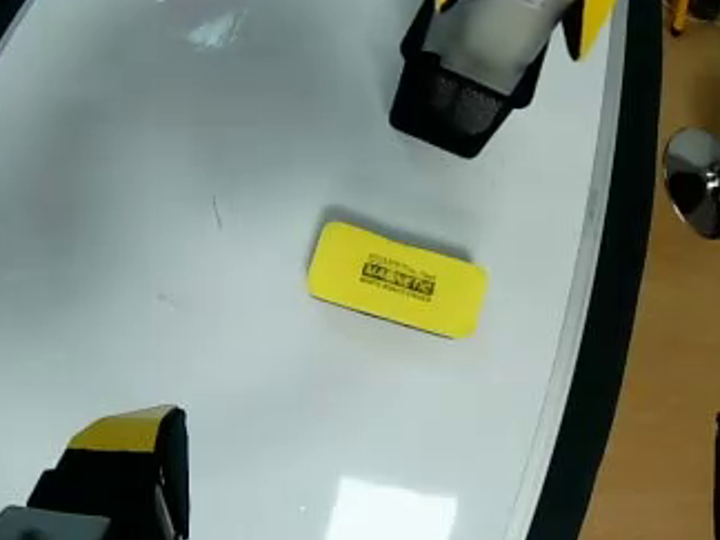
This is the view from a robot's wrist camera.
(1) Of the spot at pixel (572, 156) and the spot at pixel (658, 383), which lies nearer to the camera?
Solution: The spot at pixel (572, 156)
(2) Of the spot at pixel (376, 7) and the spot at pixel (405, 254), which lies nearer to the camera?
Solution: The spot at pixel (405, 254)
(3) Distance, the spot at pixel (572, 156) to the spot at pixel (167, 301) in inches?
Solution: 12.7 in
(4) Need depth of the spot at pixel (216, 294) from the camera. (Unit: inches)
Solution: 12.3 in
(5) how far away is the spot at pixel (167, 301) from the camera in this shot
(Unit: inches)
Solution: 12.2 in
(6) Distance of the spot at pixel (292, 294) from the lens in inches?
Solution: 12.3 in
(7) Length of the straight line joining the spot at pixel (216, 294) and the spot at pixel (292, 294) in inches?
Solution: 2.1 in
